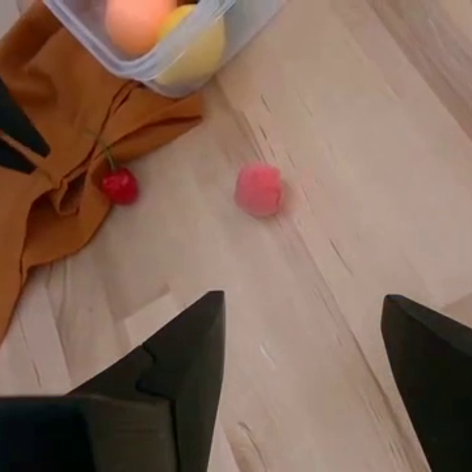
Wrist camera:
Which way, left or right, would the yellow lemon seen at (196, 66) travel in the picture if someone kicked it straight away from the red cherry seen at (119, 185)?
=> right
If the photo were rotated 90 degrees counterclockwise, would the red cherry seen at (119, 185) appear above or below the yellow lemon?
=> below
